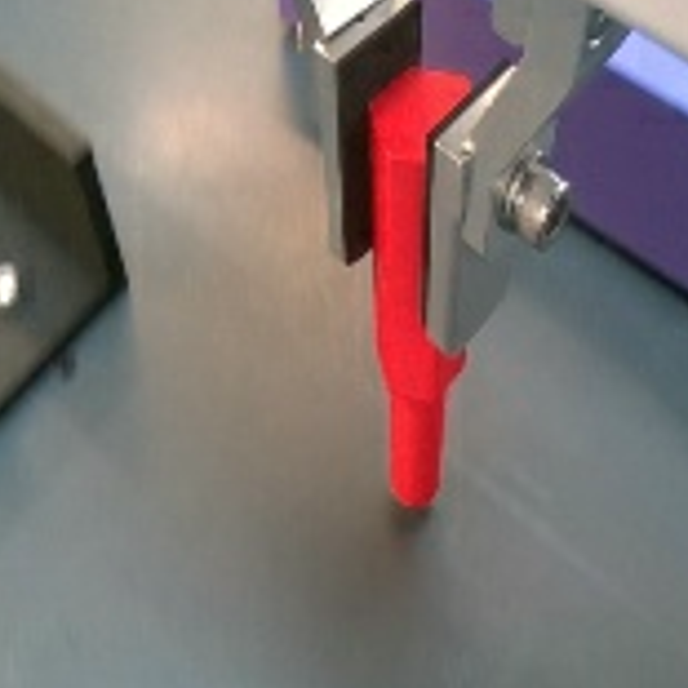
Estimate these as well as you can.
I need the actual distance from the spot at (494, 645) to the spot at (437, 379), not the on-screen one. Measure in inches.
2.5
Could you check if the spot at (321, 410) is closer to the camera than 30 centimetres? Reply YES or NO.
YES
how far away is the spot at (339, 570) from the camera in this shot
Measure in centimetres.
20.1
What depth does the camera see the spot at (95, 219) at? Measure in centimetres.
22.5
